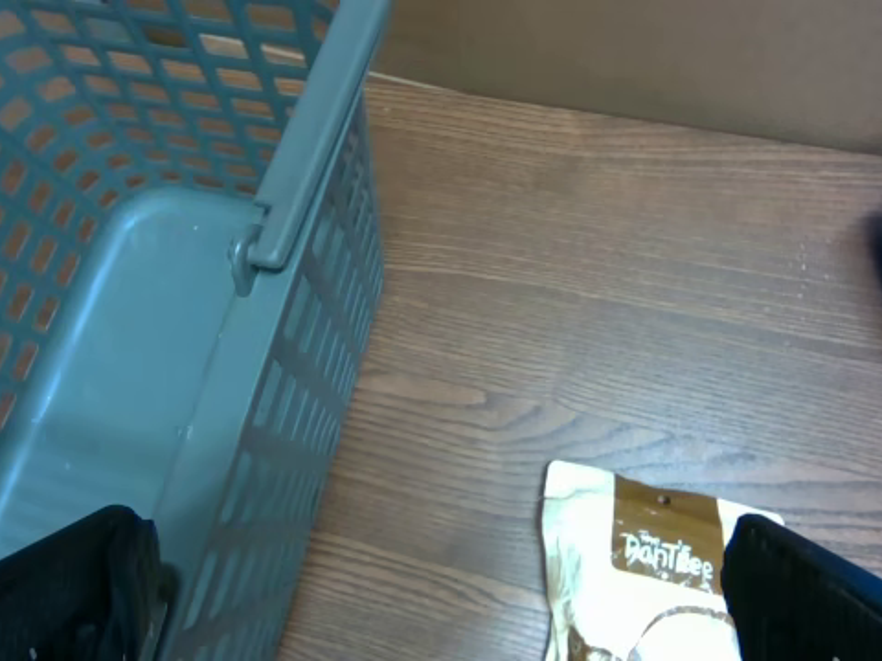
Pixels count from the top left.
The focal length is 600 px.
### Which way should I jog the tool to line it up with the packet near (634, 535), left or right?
right

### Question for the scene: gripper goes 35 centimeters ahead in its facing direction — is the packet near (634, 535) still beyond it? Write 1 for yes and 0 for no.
0

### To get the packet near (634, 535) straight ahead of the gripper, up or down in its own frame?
down

